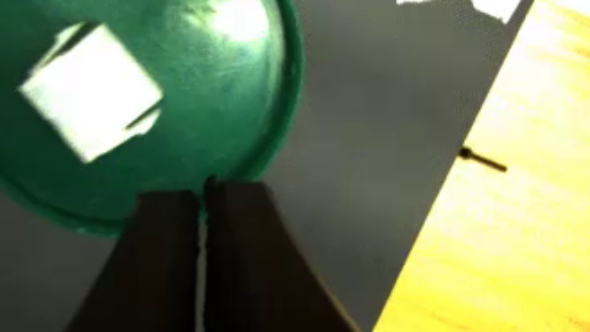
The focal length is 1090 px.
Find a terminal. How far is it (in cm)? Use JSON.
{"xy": [88, 92], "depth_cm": 20.5}
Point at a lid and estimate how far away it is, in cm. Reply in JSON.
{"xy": [223, 121], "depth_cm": 21.1}
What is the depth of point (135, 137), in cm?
21.0
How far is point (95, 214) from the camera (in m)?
0.212
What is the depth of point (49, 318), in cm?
21.9
